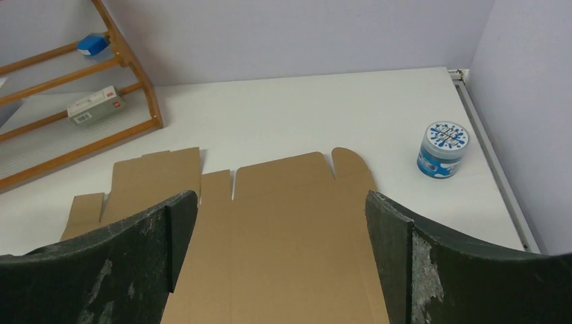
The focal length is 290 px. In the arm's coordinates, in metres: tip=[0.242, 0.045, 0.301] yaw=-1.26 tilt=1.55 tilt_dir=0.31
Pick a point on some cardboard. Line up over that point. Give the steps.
Cardboard: at (278, 266)
Spot straight below the gripper: (316, 318)
Offset right in the image ≈ -0.051 m
Offset up in the image ≈ 0.069 m
Image right, in the arm's axes = (cos(yaw), sin(yaw)) = (cos(-1.26), sin(-1.26)) = (0.306, -0.952)
Image up, in the arm's axes = (-sin(yaw), cos(yaw)) = (0.952, 0.306)
Move = offset right * image right + offset up * image up = -0.051 * (0.306, -0.952) + 0.069 * (0.952, 0.306) = (0.050, 0.070) m
Goal = tip + move = (0.242, 0.045) + (0.050, 0.070) = (0.292, 0.115) m
Distance to move = sqrt(0.050^2 + 0.070^2) = 0.086 m
Lined up already (within 0.02 m)? 0.086 >= 0.02, so no
